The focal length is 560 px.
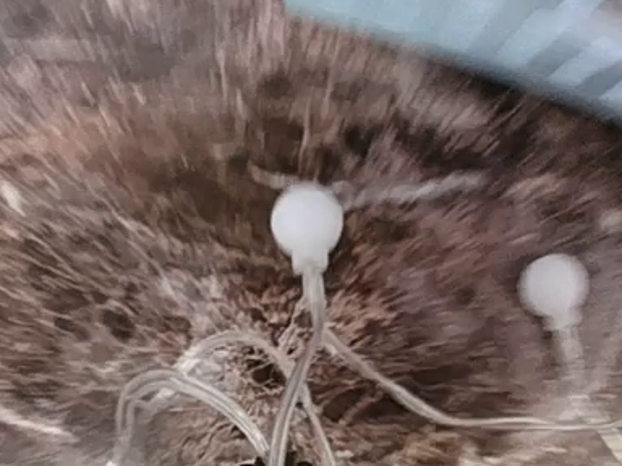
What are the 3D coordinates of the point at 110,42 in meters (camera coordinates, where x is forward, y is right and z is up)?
(0.142, -0.056, 0.053)

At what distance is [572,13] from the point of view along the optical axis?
0.284 feet

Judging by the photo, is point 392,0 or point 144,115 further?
point 144,115

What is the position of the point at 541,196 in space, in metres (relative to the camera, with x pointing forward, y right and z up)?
(0.139, 0.061, 0.009)

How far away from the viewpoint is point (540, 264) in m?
0.138

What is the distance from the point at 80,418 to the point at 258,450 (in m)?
0.049

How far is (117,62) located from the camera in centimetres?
14.2

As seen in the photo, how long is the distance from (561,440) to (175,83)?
0.471ft

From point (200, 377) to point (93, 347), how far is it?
0.099 feet

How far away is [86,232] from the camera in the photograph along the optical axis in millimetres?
140

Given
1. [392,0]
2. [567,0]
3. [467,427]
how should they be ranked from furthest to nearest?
[467,427]
[392,0]
[567,0]

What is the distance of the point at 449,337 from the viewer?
0.138 m

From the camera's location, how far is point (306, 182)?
14.0 centimetres

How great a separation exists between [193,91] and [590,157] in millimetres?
110

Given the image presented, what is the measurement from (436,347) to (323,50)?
8.2 centimetres

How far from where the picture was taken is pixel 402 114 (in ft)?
0.461

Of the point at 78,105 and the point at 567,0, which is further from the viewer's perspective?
the point at 78,105

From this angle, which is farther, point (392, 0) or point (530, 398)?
point (530, 398)

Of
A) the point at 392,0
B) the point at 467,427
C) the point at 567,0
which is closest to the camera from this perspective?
the point at 567,0

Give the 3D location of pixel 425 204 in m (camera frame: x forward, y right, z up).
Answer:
(0.139, 0.029, 0.007)

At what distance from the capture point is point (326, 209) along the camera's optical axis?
0.139 meters

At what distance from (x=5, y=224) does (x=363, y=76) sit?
0.351 ft

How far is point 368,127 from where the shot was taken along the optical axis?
14.1 centimetres
